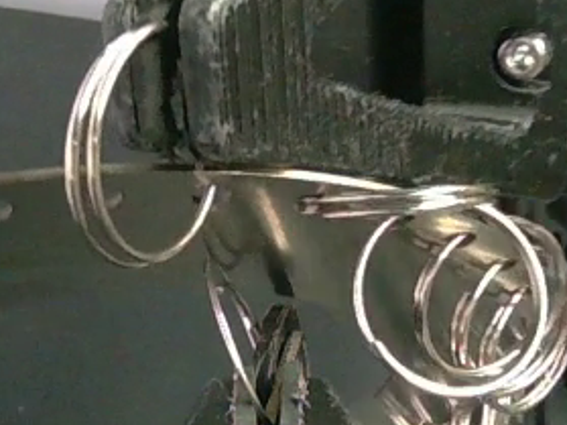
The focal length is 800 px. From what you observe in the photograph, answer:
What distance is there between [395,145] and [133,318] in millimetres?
418

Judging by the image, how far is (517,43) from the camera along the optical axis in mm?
114

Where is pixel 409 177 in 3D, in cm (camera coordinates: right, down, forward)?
(1.6, -0.4, 10.0)

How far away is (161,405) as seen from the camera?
45.4 centimetres

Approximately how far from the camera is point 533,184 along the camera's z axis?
0.12 m

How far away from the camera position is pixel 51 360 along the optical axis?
1.538ft

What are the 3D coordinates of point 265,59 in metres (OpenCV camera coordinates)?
(-0.002, -0.014, 0.074)

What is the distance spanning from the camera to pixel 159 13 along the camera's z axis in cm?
7.3

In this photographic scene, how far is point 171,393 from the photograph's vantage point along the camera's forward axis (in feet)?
1.51

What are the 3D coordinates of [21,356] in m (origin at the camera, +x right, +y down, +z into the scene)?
(-0.153, 0.083, 0.469)

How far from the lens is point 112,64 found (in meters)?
0.07

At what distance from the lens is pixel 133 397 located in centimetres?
45.7

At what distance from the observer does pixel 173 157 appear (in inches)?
2.94

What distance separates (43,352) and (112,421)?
0.208 ft
